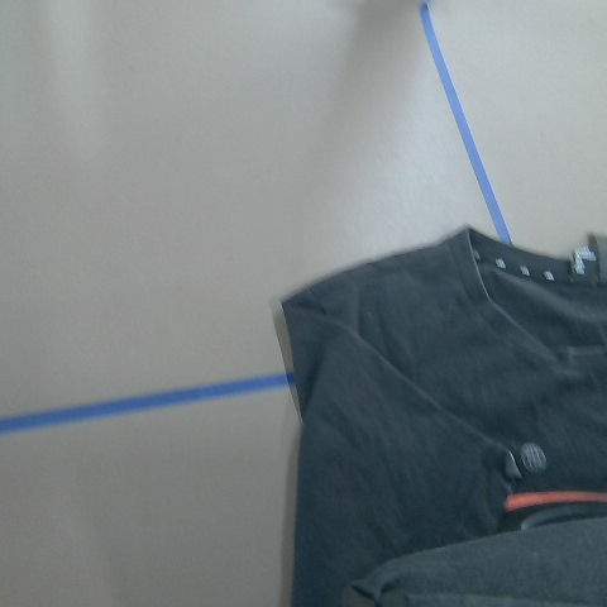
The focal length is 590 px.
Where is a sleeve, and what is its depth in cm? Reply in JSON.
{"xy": [400, 479], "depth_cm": 38.8}
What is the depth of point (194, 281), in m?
0.429
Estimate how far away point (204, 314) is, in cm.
42.1
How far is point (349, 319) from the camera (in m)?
0.429
